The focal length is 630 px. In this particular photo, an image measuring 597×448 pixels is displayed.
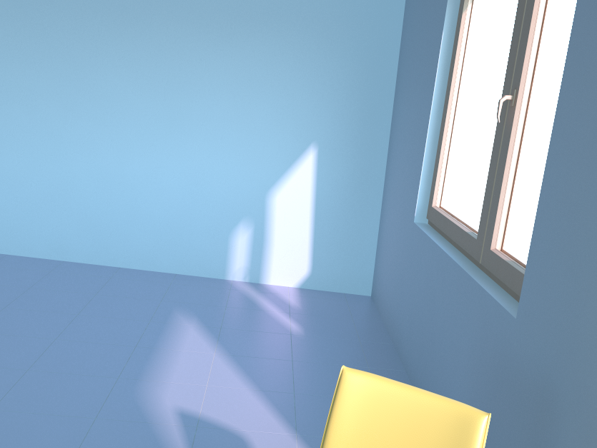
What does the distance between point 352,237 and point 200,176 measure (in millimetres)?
1113

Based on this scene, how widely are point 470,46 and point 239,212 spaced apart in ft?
6.24

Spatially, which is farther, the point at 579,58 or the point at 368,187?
the point at 368,187

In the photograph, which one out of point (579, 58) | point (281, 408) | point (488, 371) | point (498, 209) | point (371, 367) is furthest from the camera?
point (371, 367)

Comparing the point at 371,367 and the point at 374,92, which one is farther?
the point at 374,92

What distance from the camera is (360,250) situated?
437cm

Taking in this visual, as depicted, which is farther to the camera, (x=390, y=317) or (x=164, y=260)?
(x=164, y=260)

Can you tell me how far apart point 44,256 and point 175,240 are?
36.0 inches

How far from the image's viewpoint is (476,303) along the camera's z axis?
7.46 ft

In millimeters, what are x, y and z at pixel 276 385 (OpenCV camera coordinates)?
(-101, 734, 2888)

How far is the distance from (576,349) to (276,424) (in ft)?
4.48

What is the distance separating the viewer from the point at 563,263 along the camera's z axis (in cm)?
165

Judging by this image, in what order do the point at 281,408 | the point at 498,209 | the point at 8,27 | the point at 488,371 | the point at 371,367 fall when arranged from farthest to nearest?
the point at 8,27 > the point at 371,367 > the point at 281,408 > the point at 498,209 > the point at 488,371

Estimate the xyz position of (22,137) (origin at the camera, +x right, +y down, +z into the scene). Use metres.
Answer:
(-1.83, -0.57, 4.23)

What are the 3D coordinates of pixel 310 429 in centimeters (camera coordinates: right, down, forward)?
(5, 82, 254)

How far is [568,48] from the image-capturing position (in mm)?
1752

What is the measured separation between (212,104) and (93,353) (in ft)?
6.31

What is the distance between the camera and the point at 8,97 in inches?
165

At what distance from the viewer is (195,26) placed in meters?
4.21

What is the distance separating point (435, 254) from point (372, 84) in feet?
5.86

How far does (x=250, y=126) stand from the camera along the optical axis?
427cm

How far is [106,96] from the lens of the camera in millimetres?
4216

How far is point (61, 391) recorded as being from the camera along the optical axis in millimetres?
2621
